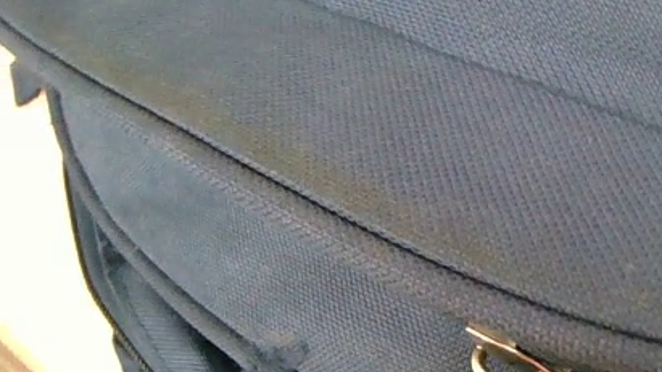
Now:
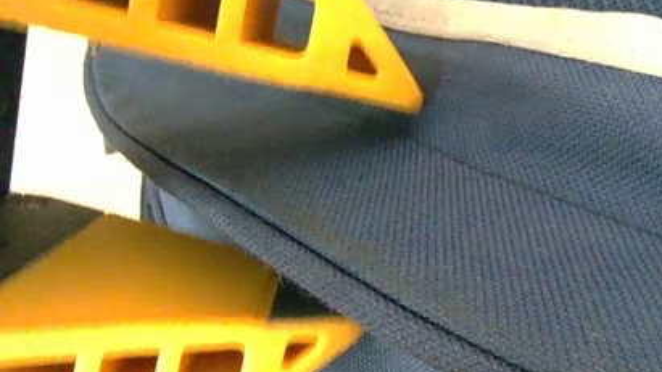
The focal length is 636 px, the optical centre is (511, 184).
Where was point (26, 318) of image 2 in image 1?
out of view
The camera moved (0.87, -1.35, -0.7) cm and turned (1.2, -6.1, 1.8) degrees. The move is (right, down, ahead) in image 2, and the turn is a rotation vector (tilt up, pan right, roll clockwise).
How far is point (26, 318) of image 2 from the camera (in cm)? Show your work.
In image 1: out of view, so can't triangulate
Depth ≈ 8.9 cm
